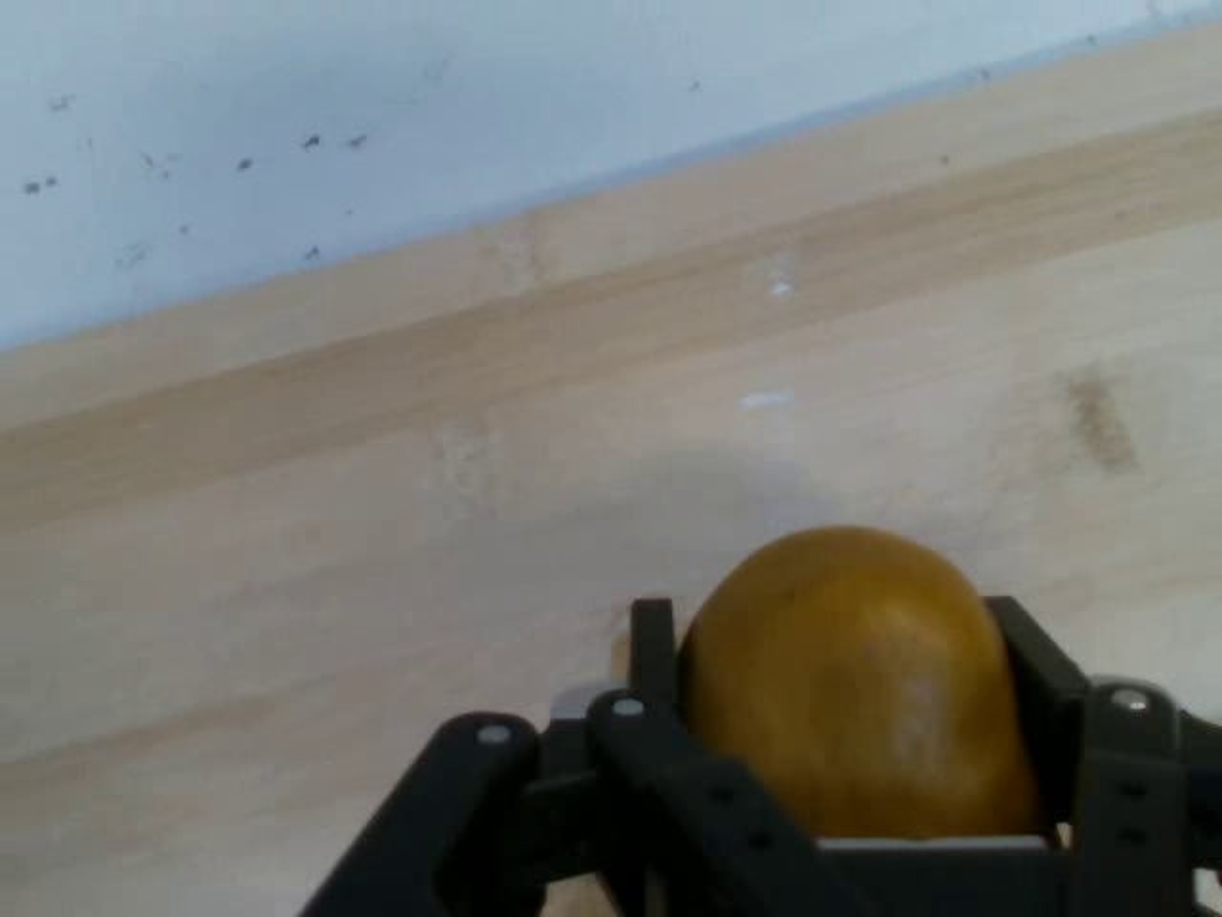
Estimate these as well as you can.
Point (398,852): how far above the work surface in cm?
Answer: 12.2 cm
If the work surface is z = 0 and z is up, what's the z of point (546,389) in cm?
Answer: 0.0 cm
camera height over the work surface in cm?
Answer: 23.5 cm
